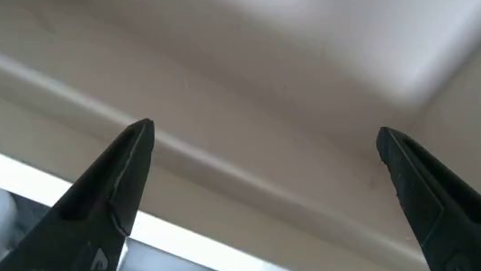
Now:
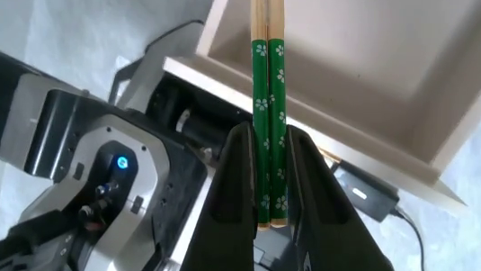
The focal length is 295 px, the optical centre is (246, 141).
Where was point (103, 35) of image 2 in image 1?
out of view
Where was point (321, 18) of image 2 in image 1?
out of view
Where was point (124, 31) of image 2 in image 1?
out of view
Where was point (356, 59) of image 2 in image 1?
[295, 46]
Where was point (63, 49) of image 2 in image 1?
out of view
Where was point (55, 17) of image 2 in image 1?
out of view
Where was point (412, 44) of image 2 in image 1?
[392, 26]
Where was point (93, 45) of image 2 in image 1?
out of view
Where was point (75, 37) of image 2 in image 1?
out of view
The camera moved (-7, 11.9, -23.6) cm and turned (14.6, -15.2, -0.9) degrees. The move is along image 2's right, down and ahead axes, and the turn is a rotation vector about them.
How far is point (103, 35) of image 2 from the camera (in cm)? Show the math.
Same point in image 1: out of view, so can't triangulate
Depth ≈ 99.5 cm
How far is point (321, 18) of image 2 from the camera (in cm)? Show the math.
Same point in image 1: out of view, so can't triangulate
Depth ≈ 48.7 cm
